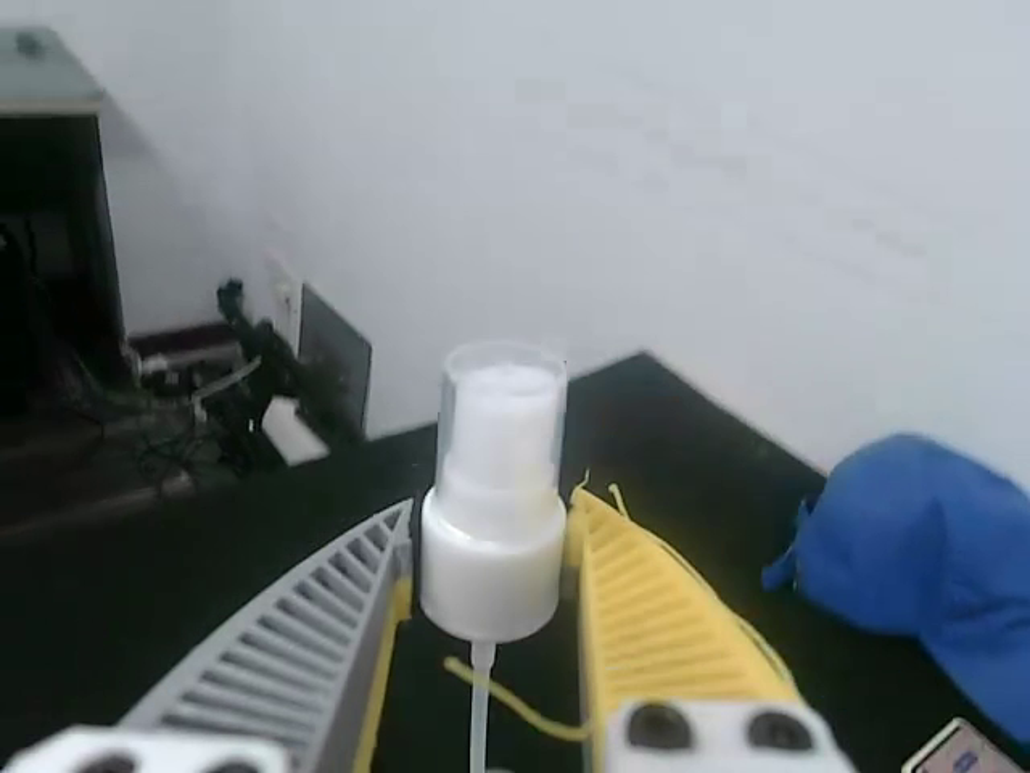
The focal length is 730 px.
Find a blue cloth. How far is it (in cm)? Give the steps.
Pixel: (926, 549)
Opposite edges: (908, 635), (1003, 477)
Size in the image = √((1003 − 908)² + (635 − 477)²) = 184 px
Actual size ≈ 13.1 cm
Distance = focal length × actual size / size in the image = 730 × 13.1 / 184 = 52.0 cm
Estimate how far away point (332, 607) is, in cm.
9.5
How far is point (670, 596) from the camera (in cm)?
10.2
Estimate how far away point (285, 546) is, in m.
0.53
